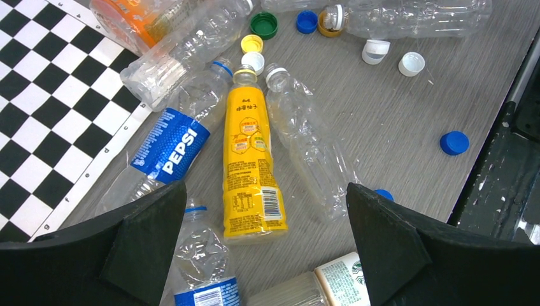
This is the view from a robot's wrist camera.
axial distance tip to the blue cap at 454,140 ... 152 millimeters
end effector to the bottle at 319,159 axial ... 100 millimeters
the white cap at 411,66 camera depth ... 373 millimeters
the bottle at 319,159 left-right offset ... 56 millimeters right
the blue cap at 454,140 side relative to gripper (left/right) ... right
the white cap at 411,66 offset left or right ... 198 millimeters right
